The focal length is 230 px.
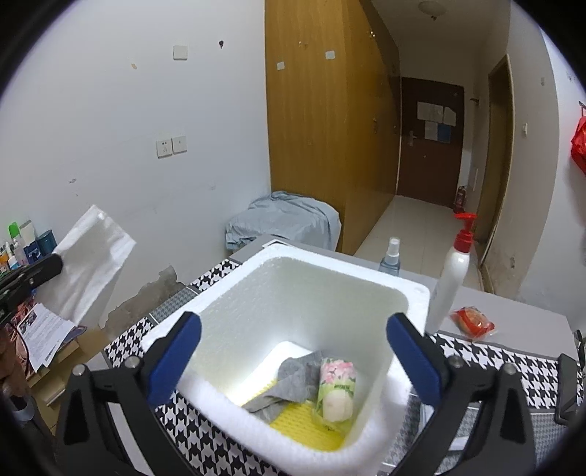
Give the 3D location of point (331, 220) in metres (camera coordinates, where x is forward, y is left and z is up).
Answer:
(1.379, -0.236, 0.181)

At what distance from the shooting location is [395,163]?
114.15 inches

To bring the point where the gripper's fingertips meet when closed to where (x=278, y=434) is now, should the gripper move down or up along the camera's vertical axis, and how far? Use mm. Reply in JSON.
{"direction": "down", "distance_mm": 55}

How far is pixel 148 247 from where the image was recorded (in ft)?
3.132

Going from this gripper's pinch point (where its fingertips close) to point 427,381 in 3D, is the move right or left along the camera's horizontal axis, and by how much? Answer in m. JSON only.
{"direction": "right", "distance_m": 0.048}

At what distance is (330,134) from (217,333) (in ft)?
4.387

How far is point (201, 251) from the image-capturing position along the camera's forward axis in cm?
126.6

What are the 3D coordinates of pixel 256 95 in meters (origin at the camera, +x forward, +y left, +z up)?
(1.231, 0.248, 1.026)

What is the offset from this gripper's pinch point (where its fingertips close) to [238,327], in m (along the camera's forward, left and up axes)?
(0.078, 0.055, -0.040)

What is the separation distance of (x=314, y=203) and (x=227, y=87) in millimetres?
929

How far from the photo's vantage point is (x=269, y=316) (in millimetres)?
249

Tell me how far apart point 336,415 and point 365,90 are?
1.792m

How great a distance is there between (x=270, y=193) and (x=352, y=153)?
690 mm

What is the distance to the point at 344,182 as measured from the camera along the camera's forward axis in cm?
133.8

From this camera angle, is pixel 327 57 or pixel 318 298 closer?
pixel 318 298

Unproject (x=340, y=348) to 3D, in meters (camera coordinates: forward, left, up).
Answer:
(0.245, -0.056, -0.118)

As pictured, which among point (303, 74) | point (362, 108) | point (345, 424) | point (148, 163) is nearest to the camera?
point (345, 424)

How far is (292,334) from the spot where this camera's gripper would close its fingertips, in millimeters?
172

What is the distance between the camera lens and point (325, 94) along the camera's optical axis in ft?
3.647

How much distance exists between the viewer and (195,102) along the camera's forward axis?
2.991ft

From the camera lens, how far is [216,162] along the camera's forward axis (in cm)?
117.3

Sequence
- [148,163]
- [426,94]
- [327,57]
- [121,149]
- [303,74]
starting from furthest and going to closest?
[426,94]
[303,74]
[327,57]
[148,163]
[121,149]

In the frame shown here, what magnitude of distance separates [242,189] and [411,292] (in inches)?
54.64

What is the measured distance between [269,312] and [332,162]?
1.265m

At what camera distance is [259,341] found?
24.8 cm

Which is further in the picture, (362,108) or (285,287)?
(362,108)

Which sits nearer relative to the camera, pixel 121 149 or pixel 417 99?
pixel 121 149
